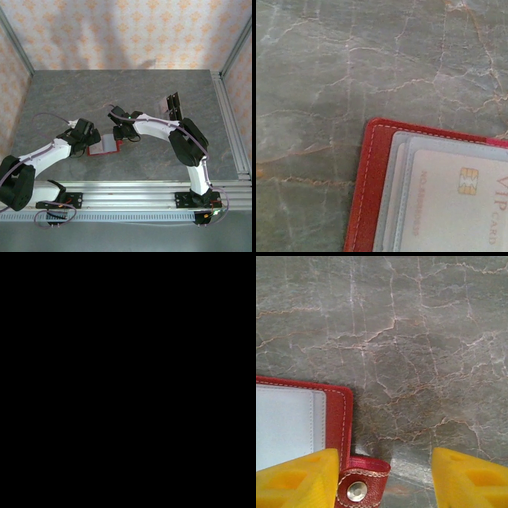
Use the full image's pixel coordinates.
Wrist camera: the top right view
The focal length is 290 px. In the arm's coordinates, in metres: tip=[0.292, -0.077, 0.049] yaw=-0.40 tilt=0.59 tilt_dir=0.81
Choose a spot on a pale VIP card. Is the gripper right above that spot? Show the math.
Pale VIP card: at (460, 212)
Spot straight below the gripper: (367, 179)
Error right in the picture ≈ 0.042 m
Error up in the picture ≈ -0.016 m
Picture right, in the arm's axes = (cos(yaw), sin(yaw)) = (cos(-0.40), sin(-0.40)) = (0.921, -0.389)
Picture up, in the arm's axes = (-sin(yaw), cos(yaw)) = (0.389, 0.921)
Move = error right × picture right + error up × picture up = 0.042 × (0.921, -0.389) + (-0.016) × (0.389, 0.921) = (0.032, -0.031) m
Target = tip + move = (0.292, -0.077) + (0.032, -0.031) = (0.324, -0.108) m
Length of the move = √(0.032² + (-0.031)²) = 0.045 m
Lined up (within 0.02 m)? 0.045 ≥ 0.02, so no
